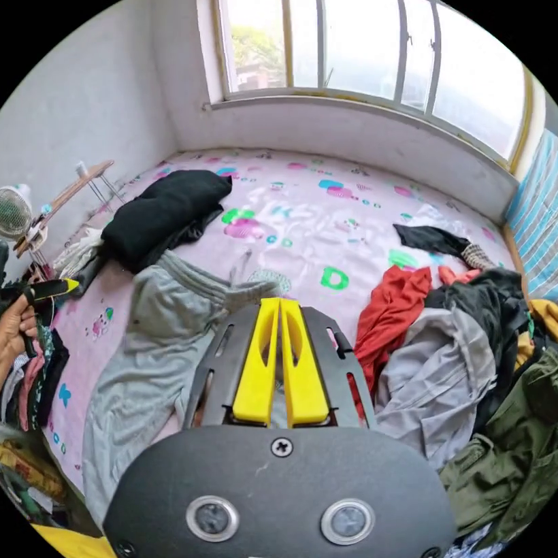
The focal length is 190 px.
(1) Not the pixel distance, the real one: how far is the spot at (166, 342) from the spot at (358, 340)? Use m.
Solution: 0.461 m.
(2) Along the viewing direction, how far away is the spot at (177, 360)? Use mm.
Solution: 388 mm.
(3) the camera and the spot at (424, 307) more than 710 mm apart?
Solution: No.
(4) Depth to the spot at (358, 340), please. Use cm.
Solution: 40.5 cm.
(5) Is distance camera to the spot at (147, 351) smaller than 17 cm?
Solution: No.
